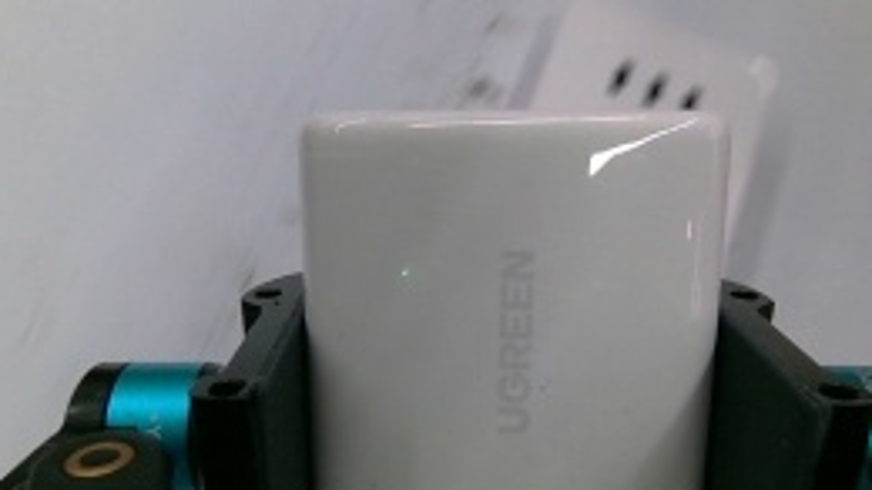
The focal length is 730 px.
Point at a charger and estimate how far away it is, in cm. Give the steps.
Pixel: (514, 229)
Endpoints: (310, 330), (712, 330)
Size in pixels = 712 − 310 = 402 px
Real size ≈ 4.9 cm
Depth = focal length × real size ÷ size in pixels = 730 × 4.9 ÷ 402 = 8.9 cm
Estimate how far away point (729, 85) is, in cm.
28.0
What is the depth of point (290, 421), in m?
0.085
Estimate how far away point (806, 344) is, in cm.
28.8
